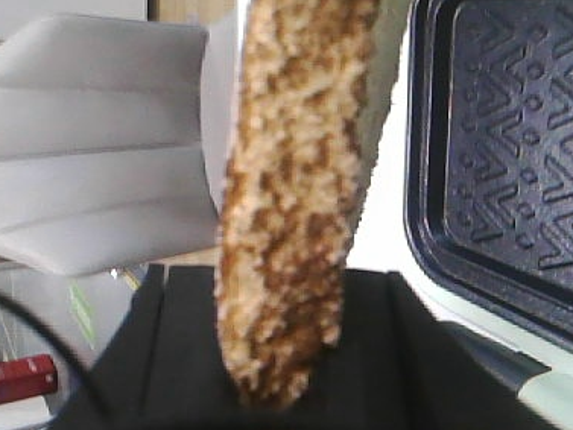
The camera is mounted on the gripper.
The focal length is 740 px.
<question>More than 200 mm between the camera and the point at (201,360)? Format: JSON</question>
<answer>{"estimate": false}</answer>
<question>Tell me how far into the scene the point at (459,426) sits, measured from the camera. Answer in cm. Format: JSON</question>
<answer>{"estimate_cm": 8}</answer>
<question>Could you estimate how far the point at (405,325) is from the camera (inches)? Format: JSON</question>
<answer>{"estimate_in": 4}</answer>
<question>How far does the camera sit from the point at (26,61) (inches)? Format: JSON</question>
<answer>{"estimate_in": 53}</answer>
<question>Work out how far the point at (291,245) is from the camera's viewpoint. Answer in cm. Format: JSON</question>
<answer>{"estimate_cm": 8}</answer>
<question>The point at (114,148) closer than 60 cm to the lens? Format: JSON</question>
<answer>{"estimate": false}</answer>
